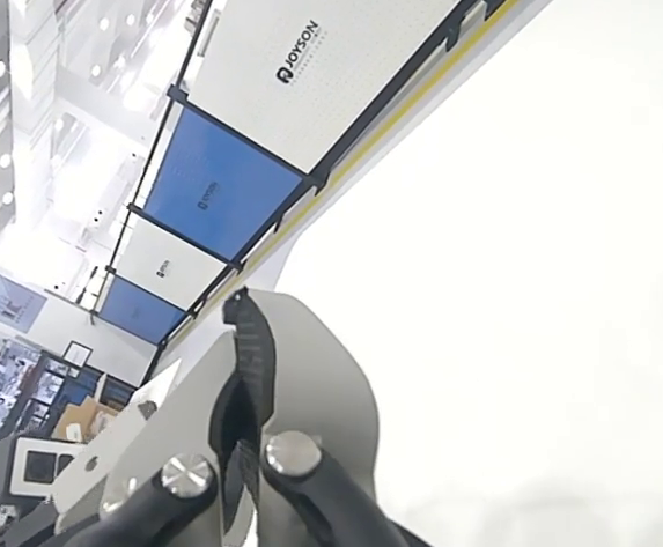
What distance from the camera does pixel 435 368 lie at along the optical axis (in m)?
0.320

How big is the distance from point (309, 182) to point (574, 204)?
3152 mm

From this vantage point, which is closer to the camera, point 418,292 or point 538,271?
point 538,271

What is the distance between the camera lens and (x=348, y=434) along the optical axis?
3.87 inches

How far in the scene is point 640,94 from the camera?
30.3 centimetres

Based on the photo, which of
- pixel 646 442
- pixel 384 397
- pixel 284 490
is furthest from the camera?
pixel 384 397

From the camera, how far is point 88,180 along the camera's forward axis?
21.024ft

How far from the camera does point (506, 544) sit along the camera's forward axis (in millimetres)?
213

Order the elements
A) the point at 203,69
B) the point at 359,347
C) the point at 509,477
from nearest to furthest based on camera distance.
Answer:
the point at 509,477, the point at 359,347, the point at 203,69

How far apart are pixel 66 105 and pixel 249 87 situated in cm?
457.0

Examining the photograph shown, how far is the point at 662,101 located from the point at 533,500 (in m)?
0.198

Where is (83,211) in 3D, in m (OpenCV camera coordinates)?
(-3.124, -0.784, 6.339)

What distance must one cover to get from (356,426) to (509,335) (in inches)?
7.91

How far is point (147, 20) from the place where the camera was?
6.788 meters

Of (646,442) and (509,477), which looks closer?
(646,442)

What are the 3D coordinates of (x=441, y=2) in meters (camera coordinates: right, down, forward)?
(0.442, -1.125, 2.482)

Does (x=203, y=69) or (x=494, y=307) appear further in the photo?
(x=203, y=69)

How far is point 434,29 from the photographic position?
257.4 cm

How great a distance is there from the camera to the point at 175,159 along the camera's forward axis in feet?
11.458

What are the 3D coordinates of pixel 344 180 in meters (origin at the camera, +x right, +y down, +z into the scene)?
(0.055, -0.476, 2.953)

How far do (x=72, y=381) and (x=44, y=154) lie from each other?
3537 millimetres

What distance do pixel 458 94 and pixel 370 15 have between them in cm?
227.6

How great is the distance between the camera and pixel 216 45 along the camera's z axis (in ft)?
9.185
